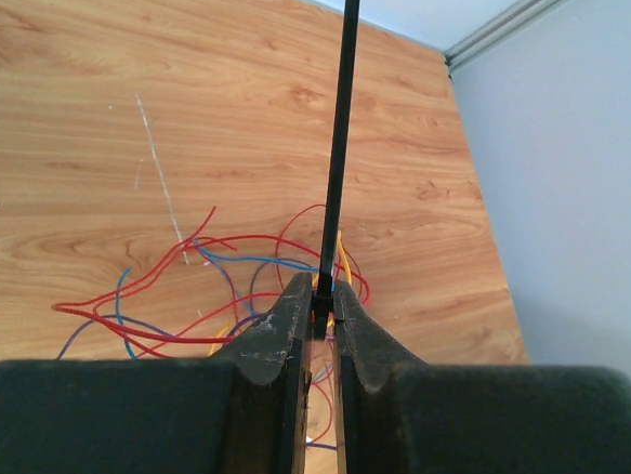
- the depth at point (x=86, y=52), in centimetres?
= 37.6
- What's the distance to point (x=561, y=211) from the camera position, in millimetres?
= 700
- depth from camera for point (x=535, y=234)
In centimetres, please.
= 73.6
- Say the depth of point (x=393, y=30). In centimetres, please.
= 73.1
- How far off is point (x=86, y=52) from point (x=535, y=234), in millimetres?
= 712
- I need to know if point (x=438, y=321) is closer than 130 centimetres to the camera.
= Yes.
